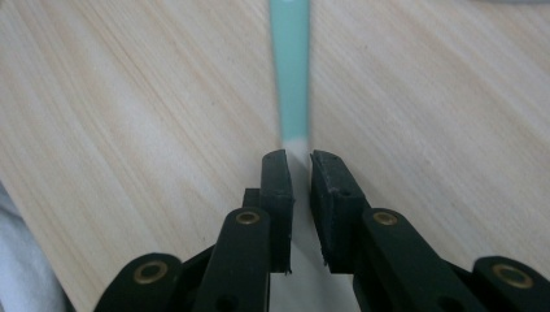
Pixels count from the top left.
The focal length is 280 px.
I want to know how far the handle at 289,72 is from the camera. I'd estimate 12.1 centimeters.
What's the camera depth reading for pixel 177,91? I'd say 12.4 centimeters.
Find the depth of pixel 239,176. Approximately 11.7 centimeters.
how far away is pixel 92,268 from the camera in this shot That's 11.6 centimeters.
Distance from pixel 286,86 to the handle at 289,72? Somewhere around 0.7 centimeters.
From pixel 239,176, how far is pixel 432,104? Roughly 8.5 centimeters.
